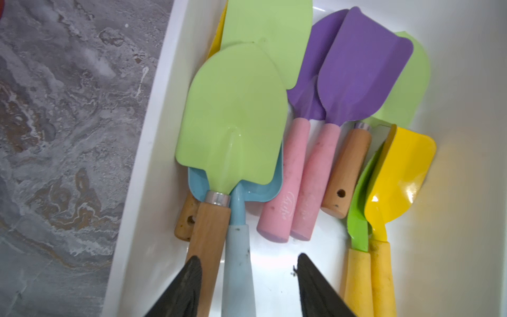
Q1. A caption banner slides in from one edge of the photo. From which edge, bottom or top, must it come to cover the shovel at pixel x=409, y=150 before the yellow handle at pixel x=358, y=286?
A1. Top

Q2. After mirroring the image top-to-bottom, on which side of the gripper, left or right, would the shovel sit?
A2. Right

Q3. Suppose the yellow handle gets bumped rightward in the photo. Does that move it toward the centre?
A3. No

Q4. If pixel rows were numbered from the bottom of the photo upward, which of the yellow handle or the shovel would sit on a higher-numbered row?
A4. The shovel

